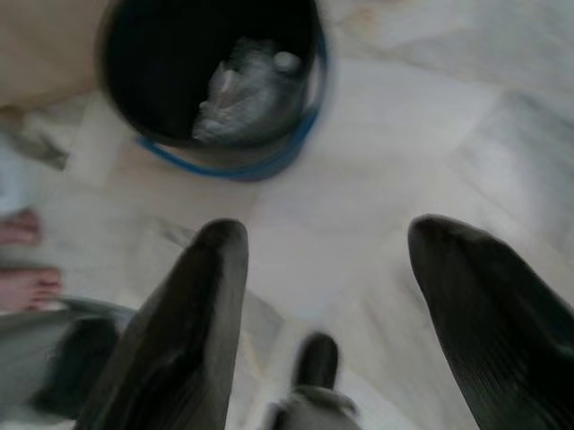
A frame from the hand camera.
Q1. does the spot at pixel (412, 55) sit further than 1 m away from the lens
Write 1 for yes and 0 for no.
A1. 0

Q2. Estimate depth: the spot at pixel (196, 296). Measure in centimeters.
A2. 6.1

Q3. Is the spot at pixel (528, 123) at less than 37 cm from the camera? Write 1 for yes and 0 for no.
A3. 0

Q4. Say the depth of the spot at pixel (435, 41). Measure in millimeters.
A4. 666

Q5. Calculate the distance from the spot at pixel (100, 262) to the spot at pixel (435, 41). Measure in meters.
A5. 0.784

